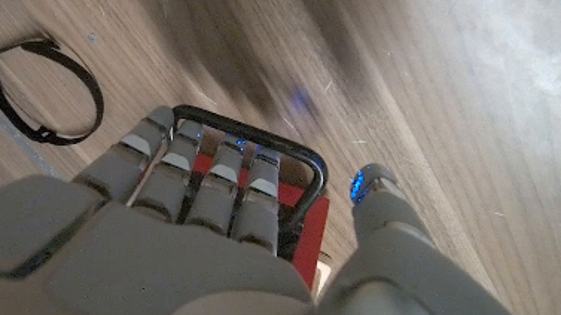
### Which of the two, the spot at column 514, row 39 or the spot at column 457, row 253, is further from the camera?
the spot at column 457, row 253

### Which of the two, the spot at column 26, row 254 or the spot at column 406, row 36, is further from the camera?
the spot at column 406, row 36

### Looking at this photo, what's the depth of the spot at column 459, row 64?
17.7 cm

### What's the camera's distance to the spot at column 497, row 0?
15.8 cm

